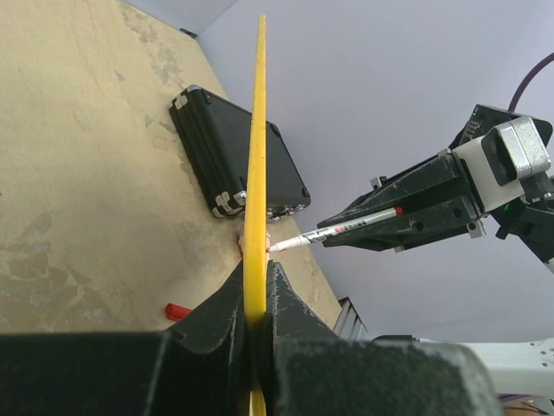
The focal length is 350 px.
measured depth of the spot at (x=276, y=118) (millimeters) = 812
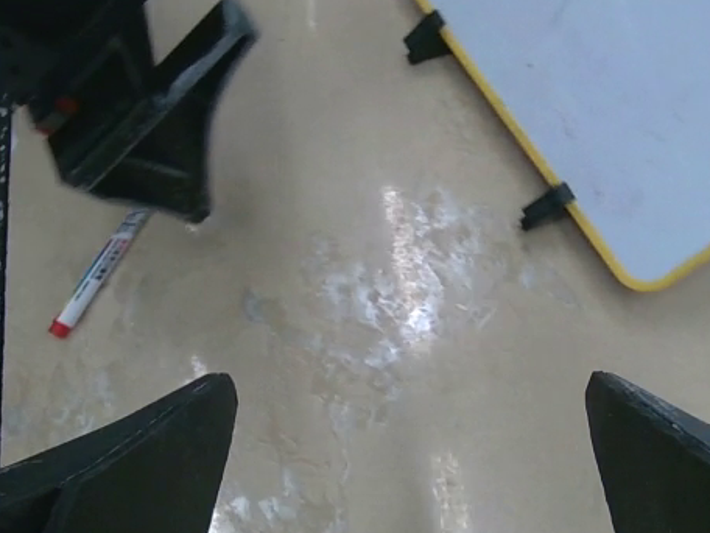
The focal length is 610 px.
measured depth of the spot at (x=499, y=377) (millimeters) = 348
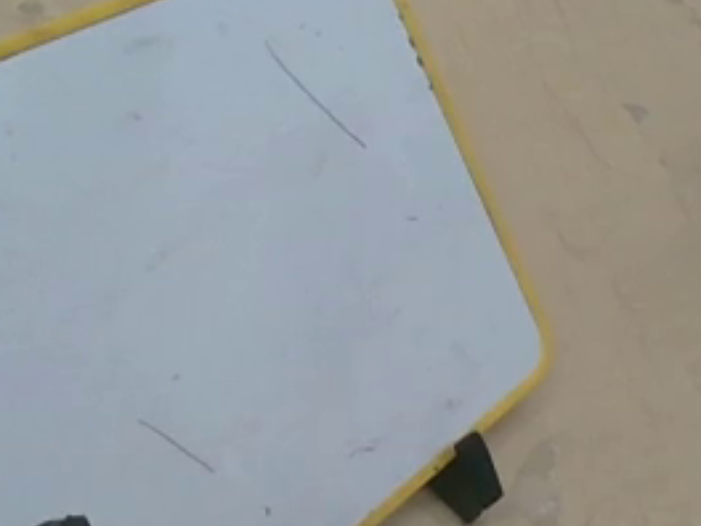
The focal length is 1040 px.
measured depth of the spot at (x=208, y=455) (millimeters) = 358
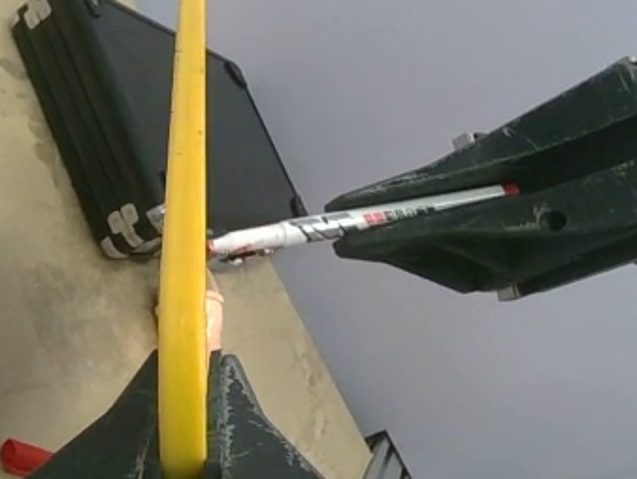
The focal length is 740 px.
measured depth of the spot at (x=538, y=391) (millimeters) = 774
